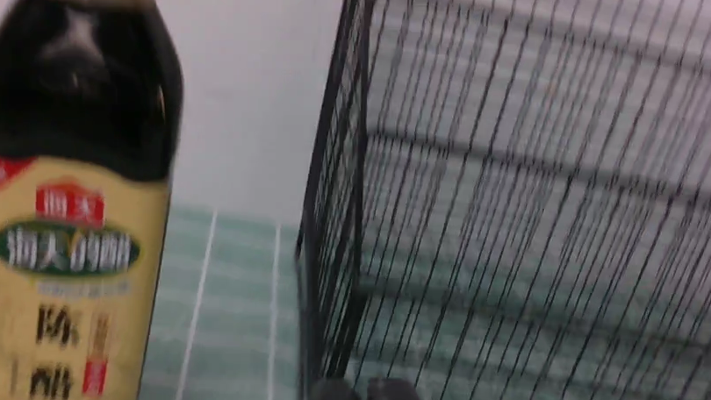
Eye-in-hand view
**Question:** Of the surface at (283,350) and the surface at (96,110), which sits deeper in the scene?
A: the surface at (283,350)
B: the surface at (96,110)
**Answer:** A: the surface at (283,350)

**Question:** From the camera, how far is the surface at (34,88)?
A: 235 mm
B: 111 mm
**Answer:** A: 235 mm

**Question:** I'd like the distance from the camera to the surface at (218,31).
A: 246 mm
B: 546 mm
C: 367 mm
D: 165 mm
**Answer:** B: 546 mm

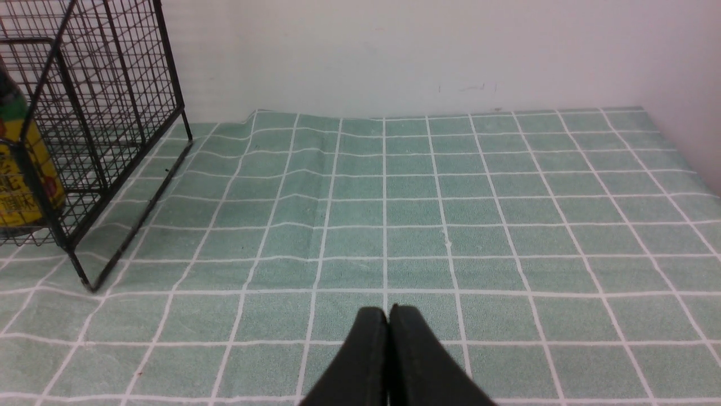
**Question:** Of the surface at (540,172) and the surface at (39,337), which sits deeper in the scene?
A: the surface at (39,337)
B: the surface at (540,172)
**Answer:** B: the surface at (540,172)

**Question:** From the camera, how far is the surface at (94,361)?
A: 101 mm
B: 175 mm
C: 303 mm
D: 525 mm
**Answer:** C: 303 mm

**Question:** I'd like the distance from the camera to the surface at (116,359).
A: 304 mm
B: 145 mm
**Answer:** A: 304 mm

